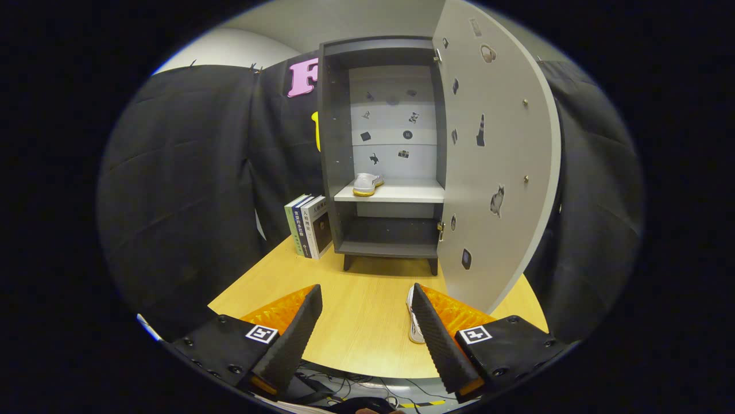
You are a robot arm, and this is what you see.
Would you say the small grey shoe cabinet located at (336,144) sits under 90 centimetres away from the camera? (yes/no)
Yes
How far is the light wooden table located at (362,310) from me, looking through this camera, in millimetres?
Approximately 484 millimetres
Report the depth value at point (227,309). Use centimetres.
Approximately 42.7 centimetres
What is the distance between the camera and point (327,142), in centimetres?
Approximately 47.7 centimetres
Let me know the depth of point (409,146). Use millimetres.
Approximately 688 millimetres
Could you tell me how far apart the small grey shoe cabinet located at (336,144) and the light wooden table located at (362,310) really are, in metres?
Approximately 0.581 metres
